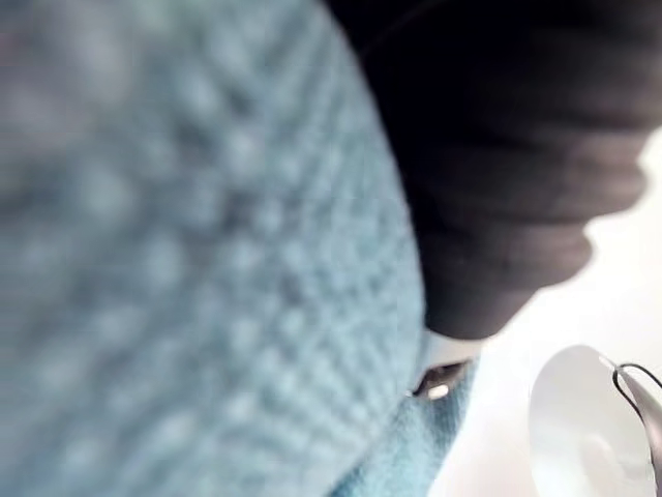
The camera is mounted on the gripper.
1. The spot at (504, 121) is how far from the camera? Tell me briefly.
Close to 6.8 cm.
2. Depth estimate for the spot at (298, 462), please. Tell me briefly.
Its depth is about 5.7 cm.
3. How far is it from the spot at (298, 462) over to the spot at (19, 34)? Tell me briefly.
Approximately 8.6 cm.
